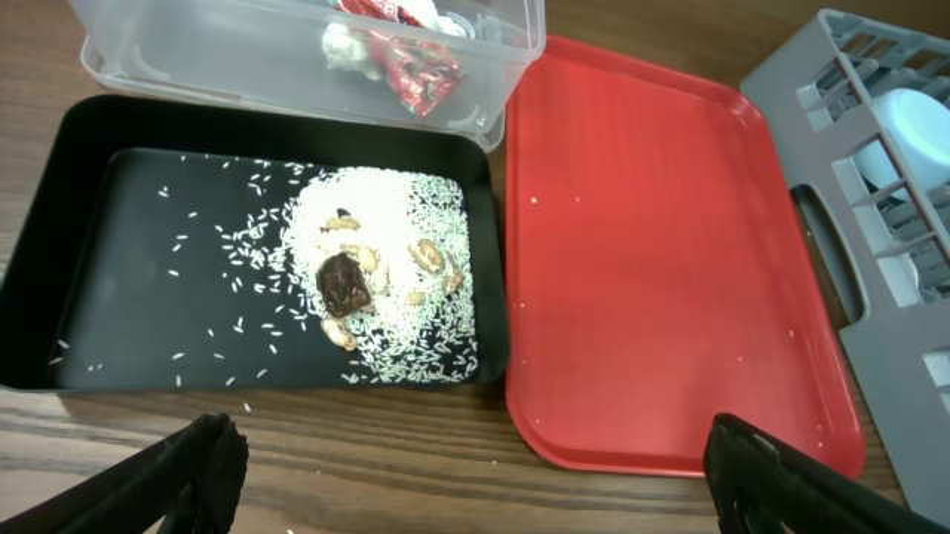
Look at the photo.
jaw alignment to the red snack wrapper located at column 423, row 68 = 3.7 cm left and 4.9 cm up
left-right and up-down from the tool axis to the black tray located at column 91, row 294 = 22.6 cm left and 6.5 cm down
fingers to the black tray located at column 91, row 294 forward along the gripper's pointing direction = 17.4 cm
